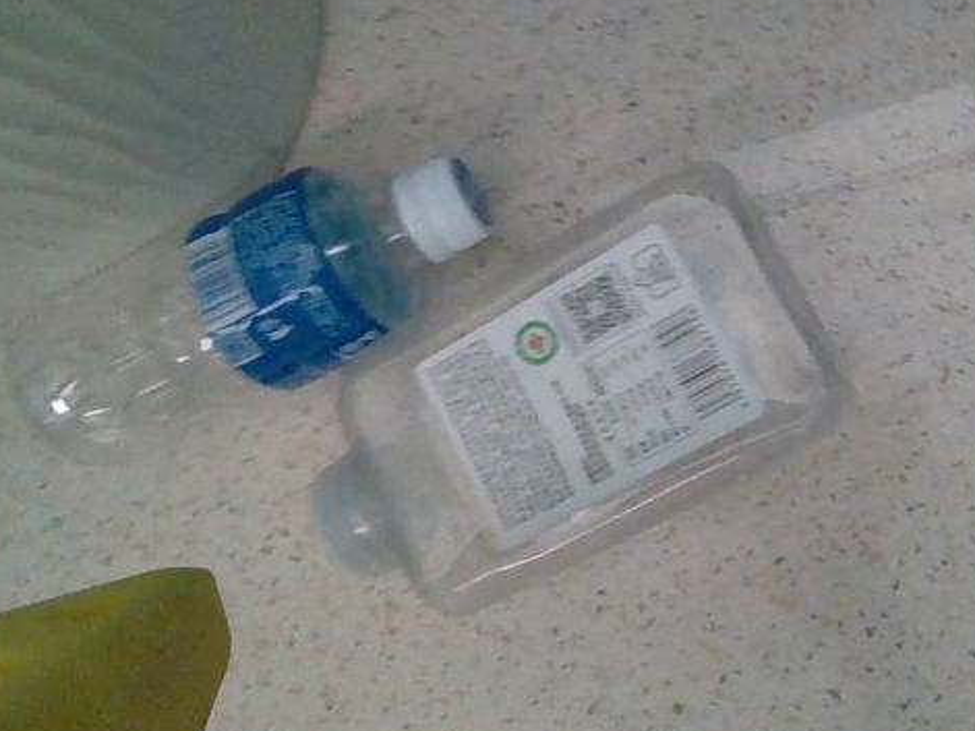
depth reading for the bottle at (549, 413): 229 millimetres.
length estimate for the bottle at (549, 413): 159 millimetres.
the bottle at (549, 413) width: 80 millimetres.
